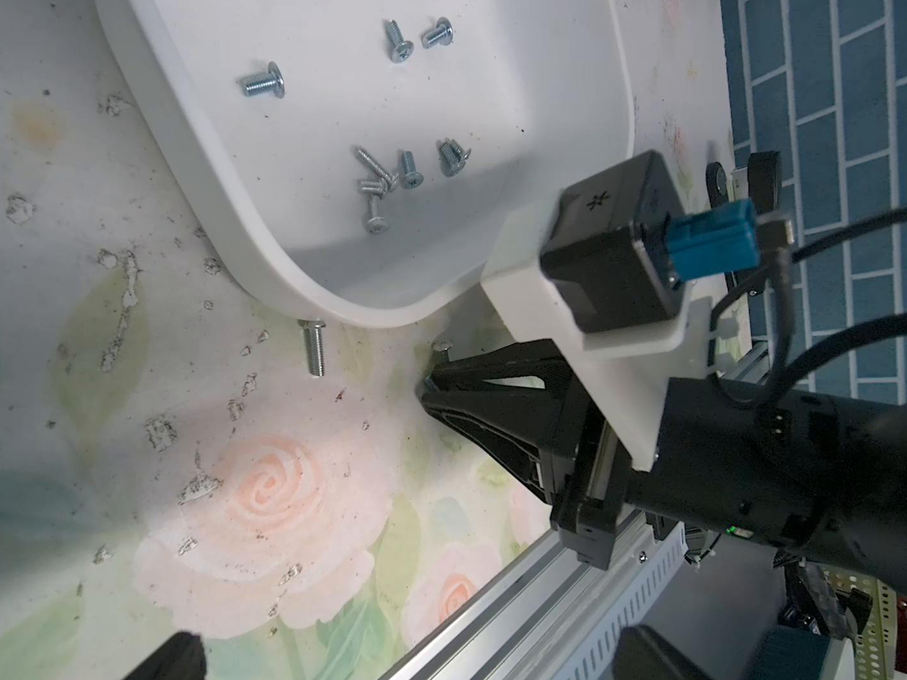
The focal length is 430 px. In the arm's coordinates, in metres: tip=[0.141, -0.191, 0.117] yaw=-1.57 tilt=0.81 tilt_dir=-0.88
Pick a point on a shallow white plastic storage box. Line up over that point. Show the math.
Shallow white plastic storage box: at (237, 197)
Where the gripper would land: (249, 521)
Gap right in the picture ~ -0.025 m
Gap up in the picture ~ 0.098 m
Picture right, in the arm's axes = (cos(yaw), sin(yaw)) = (cos(-1.57), sin(-1.57)) = (0.001, -1.000)
Picture up, in the arm's axes = (-sin(yaw), cos(yaw)) = (1.000, 0.001)
Move = gap right * picture right + gap up * picture up = -0.025 * (0.001, -1.000) + 0.098 * (1.000, 0.001) = (0.098, 0.025) m
Goal = tip + move = (0.141, -0.191) + (0.098, 0.025) = (0.239, -0.166) m
Distance to move = sqrt(0.098**2 + 0.025**2) = 0.101 m
Lined up before the move (within 0.02 m)? 0.101 >= 0.02, so no
